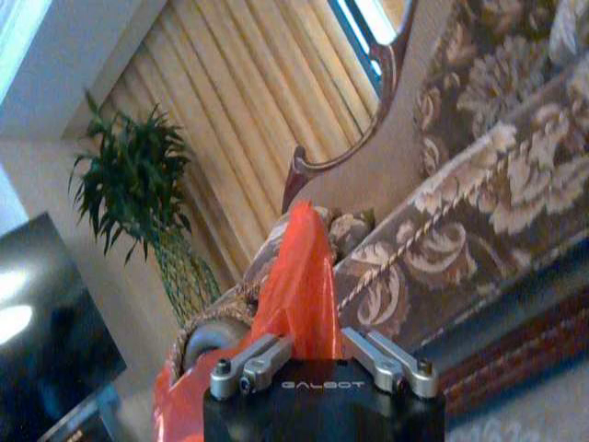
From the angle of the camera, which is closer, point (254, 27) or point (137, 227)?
point (137, 227)

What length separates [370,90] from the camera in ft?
7.111

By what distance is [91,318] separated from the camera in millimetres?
1999

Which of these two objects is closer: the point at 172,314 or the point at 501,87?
the point at 501,87

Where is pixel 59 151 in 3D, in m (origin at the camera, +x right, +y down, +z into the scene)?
(-2.082, -0.484, 2.570)

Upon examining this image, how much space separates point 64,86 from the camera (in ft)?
7.743

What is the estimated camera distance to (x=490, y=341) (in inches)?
28.92

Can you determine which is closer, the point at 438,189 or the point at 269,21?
the point at 438,189

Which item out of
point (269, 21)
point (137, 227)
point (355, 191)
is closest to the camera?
point (355, 191)

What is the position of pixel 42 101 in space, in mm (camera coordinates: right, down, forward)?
(-2002, -727, 2312)

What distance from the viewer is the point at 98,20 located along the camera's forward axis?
2203 millimetres

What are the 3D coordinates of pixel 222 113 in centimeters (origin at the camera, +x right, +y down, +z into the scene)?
(-65.0, -71.7, 254.2)

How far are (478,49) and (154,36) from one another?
2.575m

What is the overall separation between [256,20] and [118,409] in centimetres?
234.6

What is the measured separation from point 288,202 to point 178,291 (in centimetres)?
89.6

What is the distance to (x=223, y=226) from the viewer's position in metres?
2.673

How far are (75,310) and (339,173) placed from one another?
6.095 feet

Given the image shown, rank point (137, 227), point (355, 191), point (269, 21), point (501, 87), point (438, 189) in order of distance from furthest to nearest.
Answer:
point (269, 21) → point (137, 227) → point (355, 191) → point (501, 87) → point (438, 189)

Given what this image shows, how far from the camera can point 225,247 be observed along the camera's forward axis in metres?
2.697

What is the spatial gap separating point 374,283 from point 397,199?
2.677 feet

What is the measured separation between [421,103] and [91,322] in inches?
87.79

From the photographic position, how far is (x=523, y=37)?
1.093 m

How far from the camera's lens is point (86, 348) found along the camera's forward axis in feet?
6.337
